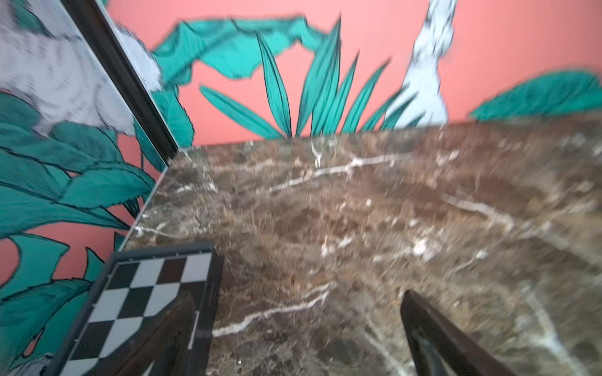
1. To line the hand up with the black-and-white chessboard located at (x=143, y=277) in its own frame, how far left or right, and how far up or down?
The gripper should go 16.4 centimetres to the left and 10.0 centimetres down.
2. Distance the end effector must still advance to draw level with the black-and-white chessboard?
Something like 9.7 centimetres.
